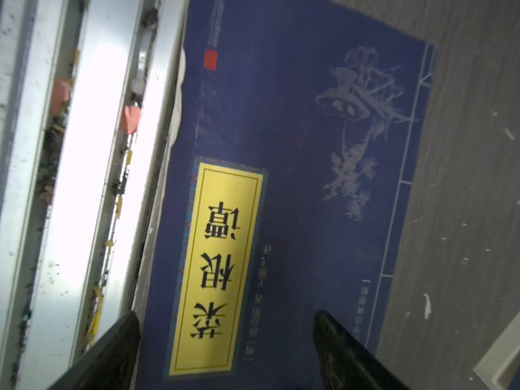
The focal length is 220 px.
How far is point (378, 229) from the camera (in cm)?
12.0
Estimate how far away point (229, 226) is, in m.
0.11
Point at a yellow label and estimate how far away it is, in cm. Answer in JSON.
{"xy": [227, 194], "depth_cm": 10.5}
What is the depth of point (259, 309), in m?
0.11
